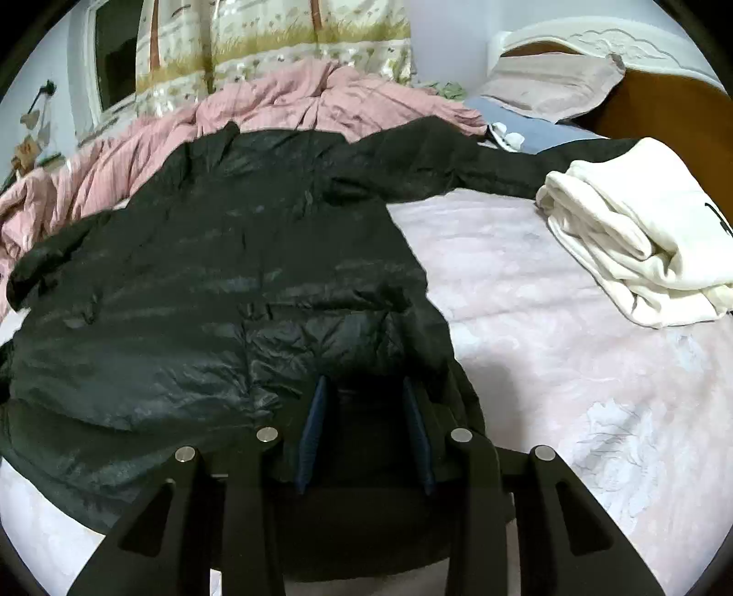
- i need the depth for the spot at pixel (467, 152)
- Estimated at 33.7 cm.
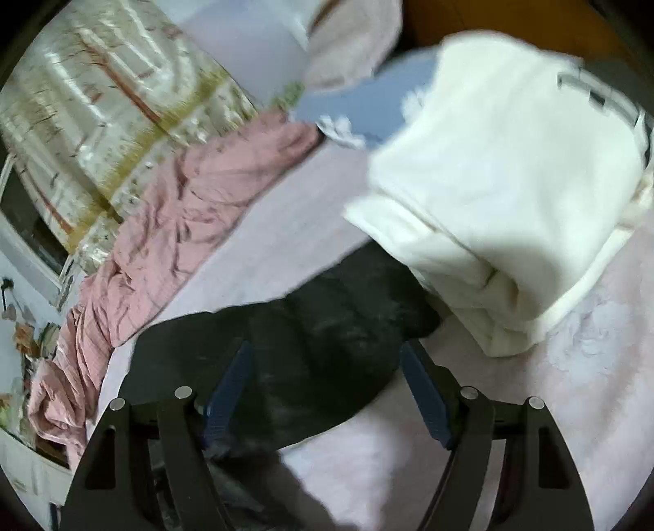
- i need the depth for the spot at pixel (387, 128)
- Estimated at 31.5 cm.
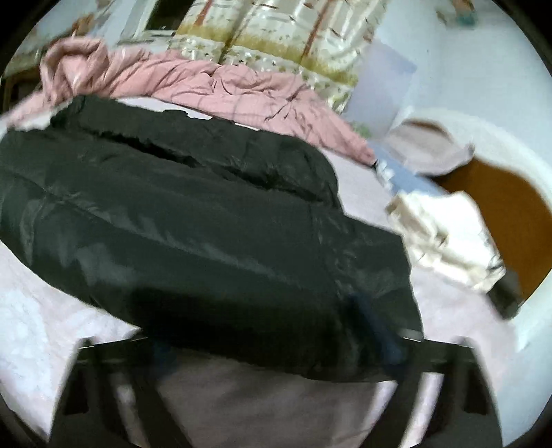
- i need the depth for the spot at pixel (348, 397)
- Estimated at 10.1 cm.
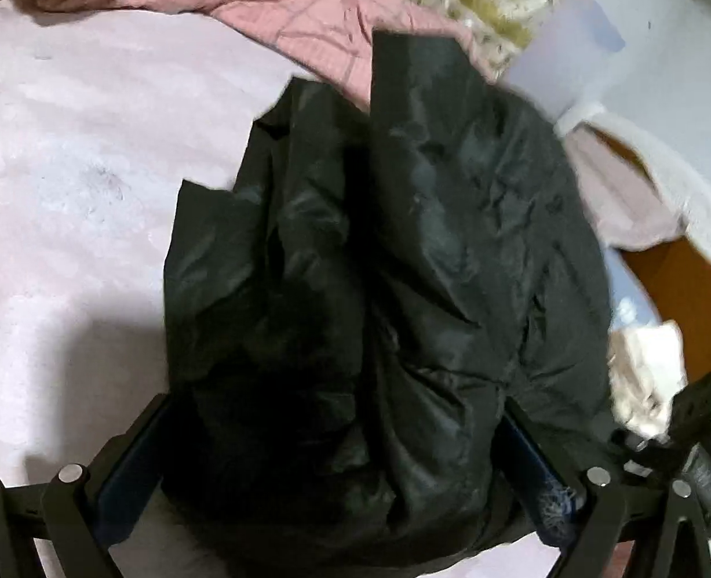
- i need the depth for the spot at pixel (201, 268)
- Estimated at 12.8 cm.
